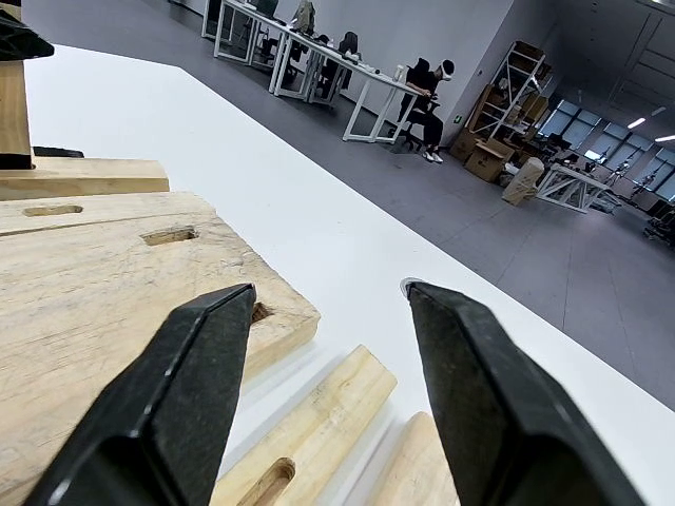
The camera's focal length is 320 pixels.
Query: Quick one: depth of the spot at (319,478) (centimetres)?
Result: 14.5cm
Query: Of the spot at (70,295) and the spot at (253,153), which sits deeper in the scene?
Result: the spot at (253,153)
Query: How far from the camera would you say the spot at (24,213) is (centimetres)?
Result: 19.9cm
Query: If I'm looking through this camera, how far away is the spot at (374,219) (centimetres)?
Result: 44.6cm
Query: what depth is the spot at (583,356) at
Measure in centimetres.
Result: 36.3cm
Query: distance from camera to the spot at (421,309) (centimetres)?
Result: 8.9cm
